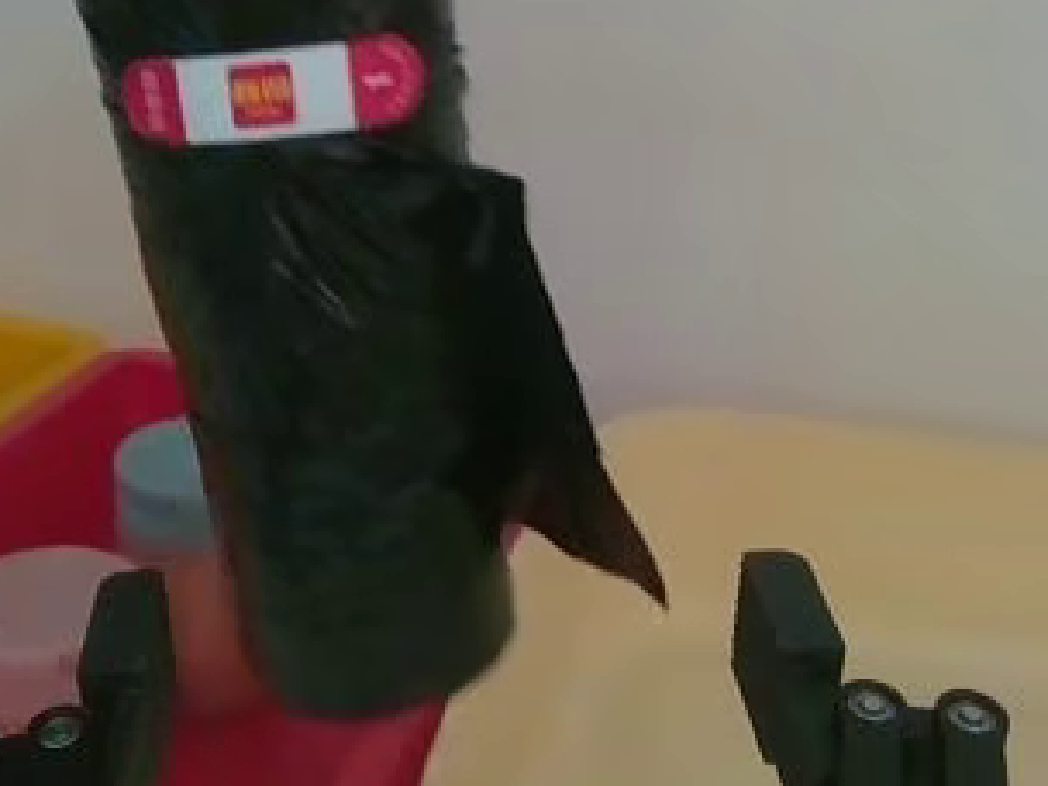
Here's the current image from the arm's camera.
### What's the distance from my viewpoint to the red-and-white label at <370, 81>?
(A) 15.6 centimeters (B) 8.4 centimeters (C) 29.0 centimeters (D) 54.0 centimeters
(A) 15.6 centimeters

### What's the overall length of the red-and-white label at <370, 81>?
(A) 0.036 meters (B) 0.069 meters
(A) 0.036 meters

